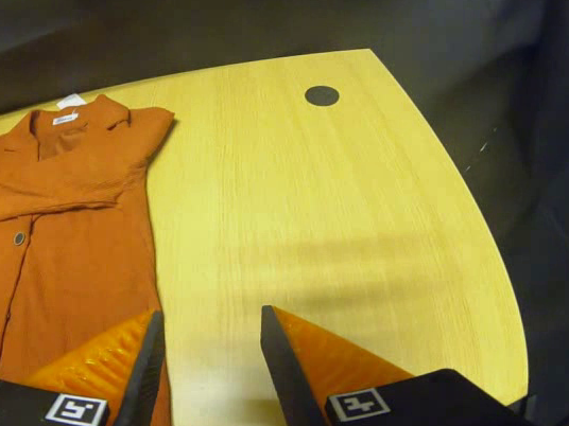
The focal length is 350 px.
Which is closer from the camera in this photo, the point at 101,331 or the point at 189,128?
the point at 101,331

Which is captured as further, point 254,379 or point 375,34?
point 375,34

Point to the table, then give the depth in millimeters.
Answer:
[335, 217], 389 millimeters

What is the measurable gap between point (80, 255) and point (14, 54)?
44.9 cm

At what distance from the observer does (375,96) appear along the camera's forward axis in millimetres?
512

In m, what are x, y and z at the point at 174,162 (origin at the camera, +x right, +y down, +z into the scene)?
(-0.152, -0.078, 0.450)

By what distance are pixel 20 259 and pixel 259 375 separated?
13.07 inches

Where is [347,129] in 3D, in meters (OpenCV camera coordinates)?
(0.094, -0.132, 0.472)

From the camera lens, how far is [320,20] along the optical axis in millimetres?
510

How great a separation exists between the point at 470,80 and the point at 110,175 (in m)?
0.69

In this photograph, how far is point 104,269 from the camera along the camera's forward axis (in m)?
0.34

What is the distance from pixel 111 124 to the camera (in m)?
0.48

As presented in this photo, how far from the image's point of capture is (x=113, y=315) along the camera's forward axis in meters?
0.31

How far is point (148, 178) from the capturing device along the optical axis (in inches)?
17.11

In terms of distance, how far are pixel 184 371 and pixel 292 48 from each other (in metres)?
0.60

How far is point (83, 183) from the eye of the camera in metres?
0.41

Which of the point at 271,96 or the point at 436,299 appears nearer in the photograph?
the point at 436,299

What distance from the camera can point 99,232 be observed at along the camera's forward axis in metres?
0.37
